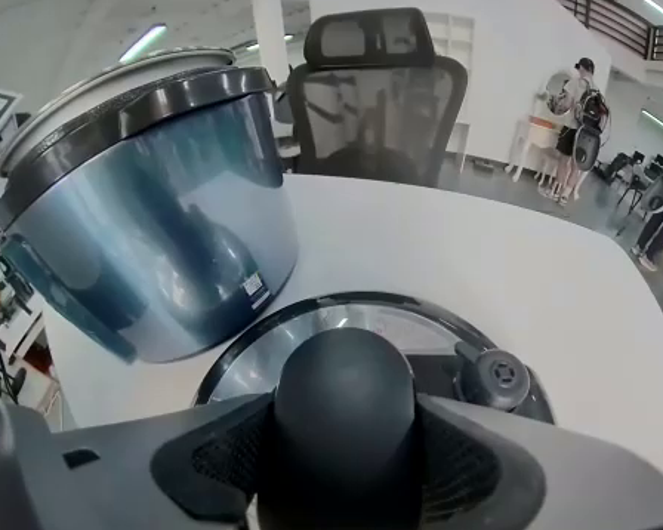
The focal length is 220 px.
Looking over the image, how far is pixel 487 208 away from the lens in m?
0.332

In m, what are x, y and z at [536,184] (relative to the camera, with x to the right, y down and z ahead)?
(2.628, -1.122, 2.206)

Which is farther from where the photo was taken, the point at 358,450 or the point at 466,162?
the point at 466,162

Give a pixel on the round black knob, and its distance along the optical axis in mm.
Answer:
(342, 422), 67 mm

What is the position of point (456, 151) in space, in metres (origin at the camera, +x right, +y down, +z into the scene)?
(1.648, -1.559, 2.626)

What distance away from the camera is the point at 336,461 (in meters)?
0.062

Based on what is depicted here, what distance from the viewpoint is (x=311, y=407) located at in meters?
0.072

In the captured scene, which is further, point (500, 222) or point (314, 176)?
point (314, 176)

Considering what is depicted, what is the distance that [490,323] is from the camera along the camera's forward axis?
190 millimetres

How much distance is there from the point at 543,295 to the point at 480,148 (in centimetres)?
341.2

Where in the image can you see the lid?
(308, 324)

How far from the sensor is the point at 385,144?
2.033 feet

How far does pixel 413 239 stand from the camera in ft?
0.963

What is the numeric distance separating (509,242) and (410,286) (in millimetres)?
180

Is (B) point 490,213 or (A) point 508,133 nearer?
(B) point 490,213

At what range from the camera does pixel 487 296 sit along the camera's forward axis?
0.699 ft

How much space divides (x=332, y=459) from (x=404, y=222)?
1.021 ft

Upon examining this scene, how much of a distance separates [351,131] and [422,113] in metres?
0.212

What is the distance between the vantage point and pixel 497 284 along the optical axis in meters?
0.222
